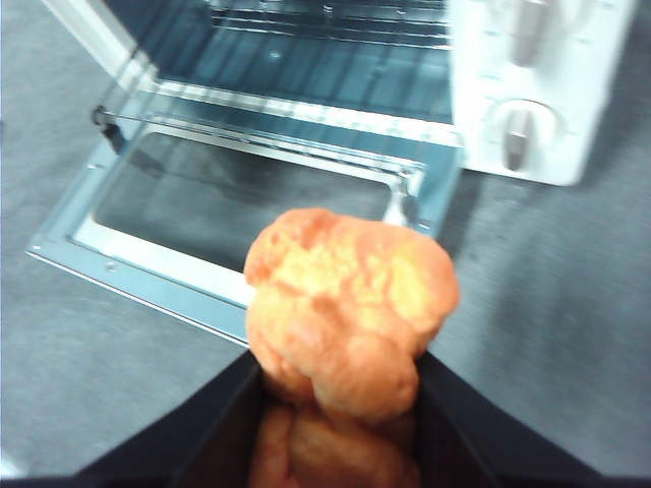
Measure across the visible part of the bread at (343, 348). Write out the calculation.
Physical size ≈ 4.2 cm
Edge pixels: (250, 348), (426, 348)
Size in the image = 426 - 250 = 176 px
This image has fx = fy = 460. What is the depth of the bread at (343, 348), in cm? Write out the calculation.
Depth = focal length · physical size / size in the image = 460 · 4.2 / 176 = 11.0 cm
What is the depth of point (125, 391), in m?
0.323
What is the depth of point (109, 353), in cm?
33.9
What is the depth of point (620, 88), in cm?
32.7
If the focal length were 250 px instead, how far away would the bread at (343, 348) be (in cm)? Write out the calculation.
Depth = focal length · physical size / size in the image = 250 · 4.2 / 176 = 6.0 cm
